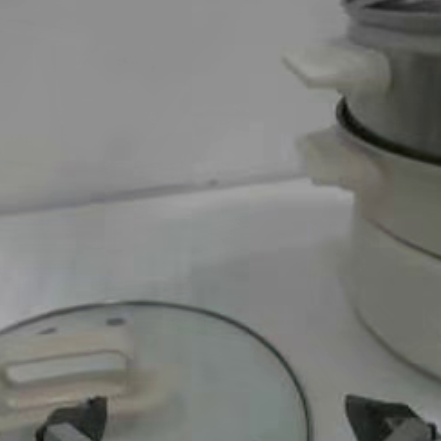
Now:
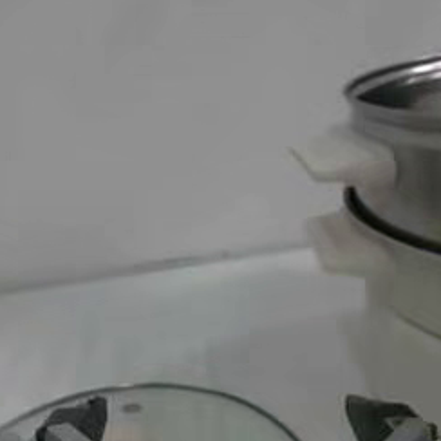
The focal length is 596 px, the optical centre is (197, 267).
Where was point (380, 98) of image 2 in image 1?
[378, 7]
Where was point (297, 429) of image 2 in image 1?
[280, 343]
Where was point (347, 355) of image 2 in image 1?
[332, 279]
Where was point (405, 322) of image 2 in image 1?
[392, 238]
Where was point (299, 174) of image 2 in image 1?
[291, 102]
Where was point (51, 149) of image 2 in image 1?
[38, 66]
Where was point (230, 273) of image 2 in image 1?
[218, 201]
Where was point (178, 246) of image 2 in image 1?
[166, 173]
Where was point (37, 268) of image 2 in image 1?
[22, 191]
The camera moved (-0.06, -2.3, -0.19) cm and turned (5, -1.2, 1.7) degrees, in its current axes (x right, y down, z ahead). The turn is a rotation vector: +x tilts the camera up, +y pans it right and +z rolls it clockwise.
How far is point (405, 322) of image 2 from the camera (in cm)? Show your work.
Match in image 1: (392, 238)
Lens distortion: small
With the camera's turn undone = (392, 238) rotated by (-5, 1.2, -1.7) degrees = (406, 284)
Parallax in y = 284 - 322 = -38 px
Pixels from centre = 284 - 267 = 17 px
Depth = (focal length × move down - pixels from centre × move ahead) / parallax = (596 × (-2.3) - 17 × (-0.19)) / (-38) = (-1370.8 - (-3.23)) / (-38) = -1367.57 / (-38) = 36.0 cm
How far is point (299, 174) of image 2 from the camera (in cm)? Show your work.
Match in image 1: (291, 102)
Lens distortion: small
With the camera's turn undone = (291, 102) rotated by (-5, 1.2, -1.7) degrees = (298, 154)
Parallax in y = 154 - 174 = -20 px
Pixels from centre = 154 - 267 = -113 px
Depth = (focal length × move down - pixels from centre × move ahead) / parallax = (596 × (-2.3) - (-113) × (-0.19)) / (-20) = (-1370.8 - 21.47) / (-20) = -1392.27 / (-20) = 69.6 cm
